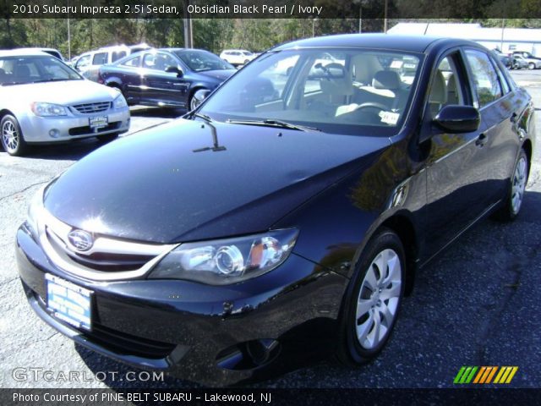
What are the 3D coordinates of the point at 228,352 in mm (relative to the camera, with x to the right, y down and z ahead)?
(-164, 586, 2025)

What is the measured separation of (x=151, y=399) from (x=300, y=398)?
0.69 metres

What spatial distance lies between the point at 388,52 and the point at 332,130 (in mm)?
806

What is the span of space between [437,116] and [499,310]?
1.27 meters

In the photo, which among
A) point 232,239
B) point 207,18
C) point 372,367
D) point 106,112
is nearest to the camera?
point 232,239

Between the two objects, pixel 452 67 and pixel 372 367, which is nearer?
pixel 372 367

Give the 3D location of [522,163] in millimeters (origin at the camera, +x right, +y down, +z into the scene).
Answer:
(2358, -367, 4816)

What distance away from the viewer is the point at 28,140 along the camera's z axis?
23.9 feet

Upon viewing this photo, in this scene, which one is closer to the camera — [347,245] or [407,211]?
[347,245]

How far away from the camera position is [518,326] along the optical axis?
301cm

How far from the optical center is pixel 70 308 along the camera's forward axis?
222cm

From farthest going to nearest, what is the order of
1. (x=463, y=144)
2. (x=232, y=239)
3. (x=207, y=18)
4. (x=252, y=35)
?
(x=252, y=35), (x=207, y=18), (x=463, y=144), (x=232, y=239)

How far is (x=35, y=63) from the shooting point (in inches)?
327

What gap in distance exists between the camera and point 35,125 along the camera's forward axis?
7176 millimetres

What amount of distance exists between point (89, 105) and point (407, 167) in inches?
233

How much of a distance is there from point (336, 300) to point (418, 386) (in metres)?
0.68

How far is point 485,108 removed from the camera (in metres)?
3.80

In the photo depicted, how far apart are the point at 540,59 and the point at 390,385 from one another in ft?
196

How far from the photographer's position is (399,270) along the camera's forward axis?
2744mm

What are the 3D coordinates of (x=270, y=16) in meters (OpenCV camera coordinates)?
(-0.06, -24.81, 68.62)

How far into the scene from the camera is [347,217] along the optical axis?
2.29 metres

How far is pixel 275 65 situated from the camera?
385 cm

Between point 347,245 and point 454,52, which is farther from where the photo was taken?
point 454,52
